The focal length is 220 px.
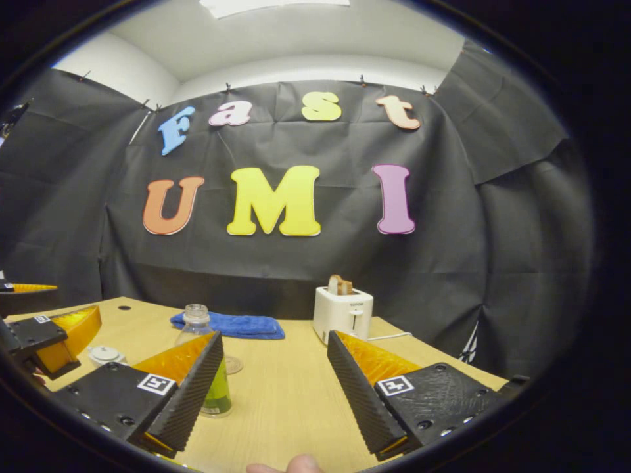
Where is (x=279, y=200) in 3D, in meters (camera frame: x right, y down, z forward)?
(-0.140, -0.160, 0.800)

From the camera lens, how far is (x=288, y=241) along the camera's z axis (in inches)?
30.20

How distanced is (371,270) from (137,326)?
0.840 m

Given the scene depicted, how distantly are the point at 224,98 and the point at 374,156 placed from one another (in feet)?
3.301

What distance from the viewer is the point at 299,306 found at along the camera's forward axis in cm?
73.6

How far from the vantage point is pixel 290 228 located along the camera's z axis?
777 mm

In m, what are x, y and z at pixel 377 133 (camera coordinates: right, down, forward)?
(0.322, -0.558, 0.876)

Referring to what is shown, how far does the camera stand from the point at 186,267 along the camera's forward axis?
0.728m

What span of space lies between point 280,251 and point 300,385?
53.1 cm

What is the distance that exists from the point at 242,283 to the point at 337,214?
46.4 centimetres

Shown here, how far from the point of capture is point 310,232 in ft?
2.539

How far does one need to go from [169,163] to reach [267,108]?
0.625 m

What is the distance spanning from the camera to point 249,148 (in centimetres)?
86.0

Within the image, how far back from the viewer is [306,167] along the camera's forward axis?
0.834m

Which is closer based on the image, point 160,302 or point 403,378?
point 403,378

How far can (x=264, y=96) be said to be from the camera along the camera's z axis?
952mm

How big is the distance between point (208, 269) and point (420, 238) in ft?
2.757

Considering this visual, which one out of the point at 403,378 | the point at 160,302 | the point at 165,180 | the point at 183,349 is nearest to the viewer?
the point at 403,378

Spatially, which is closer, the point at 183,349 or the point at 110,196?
the point at 183,349

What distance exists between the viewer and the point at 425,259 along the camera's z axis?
74.2 cm

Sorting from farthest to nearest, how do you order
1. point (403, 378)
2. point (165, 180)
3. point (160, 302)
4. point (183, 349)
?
point (165, 180)
point (160, 302)
point (183, 349)
point (403, 378)

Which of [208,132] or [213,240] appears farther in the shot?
[208,132]

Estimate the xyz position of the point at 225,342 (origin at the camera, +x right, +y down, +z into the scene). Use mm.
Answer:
(-243, 344, 483)
